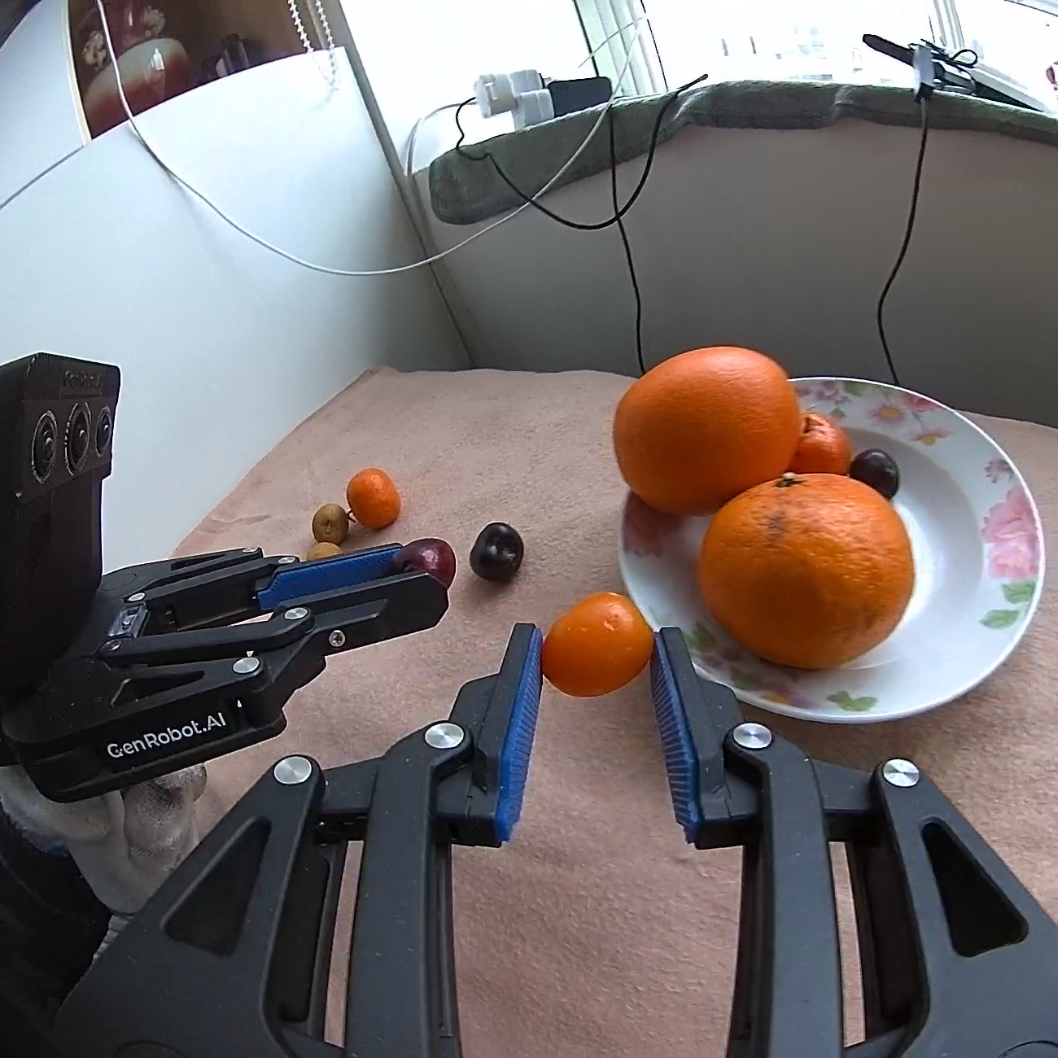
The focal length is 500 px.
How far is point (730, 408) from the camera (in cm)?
16.7
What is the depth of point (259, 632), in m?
0.107
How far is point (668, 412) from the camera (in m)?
0.173
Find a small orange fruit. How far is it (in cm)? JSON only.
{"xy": [598, 644], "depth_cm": 11.2}
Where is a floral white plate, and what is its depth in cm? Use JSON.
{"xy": [964, 504], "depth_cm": 17.2}
